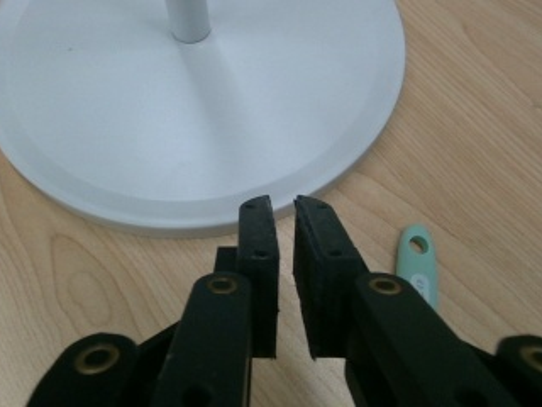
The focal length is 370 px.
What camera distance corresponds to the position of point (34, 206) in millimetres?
153

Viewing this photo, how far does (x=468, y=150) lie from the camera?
172 mm

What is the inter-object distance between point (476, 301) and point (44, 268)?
0.172 m

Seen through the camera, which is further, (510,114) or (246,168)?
(510,114)

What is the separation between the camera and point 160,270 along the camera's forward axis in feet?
0.479

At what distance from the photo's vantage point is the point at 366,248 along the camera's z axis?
6.03 inches

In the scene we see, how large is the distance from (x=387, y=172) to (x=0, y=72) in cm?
18.5

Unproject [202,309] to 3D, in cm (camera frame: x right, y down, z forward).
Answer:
(-1.2, 1.8, 6.2)

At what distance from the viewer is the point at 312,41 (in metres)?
0.179

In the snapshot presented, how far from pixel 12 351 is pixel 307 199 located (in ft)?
0.407

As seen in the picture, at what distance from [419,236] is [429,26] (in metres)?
0.121

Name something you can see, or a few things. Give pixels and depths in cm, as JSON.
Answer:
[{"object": "small mint tag", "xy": [419, 258], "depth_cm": 14.7}]

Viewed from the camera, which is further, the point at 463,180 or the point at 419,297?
the point at 463,180

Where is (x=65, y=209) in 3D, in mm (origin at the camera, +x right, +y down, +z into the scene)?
(-88, 3, 153)

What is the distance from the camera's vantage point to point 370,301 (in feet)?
0.216

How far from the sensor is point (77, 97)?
0.163m

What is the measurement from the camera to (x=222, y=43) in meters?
0.177

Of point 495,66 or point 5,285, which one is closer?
point 5,285
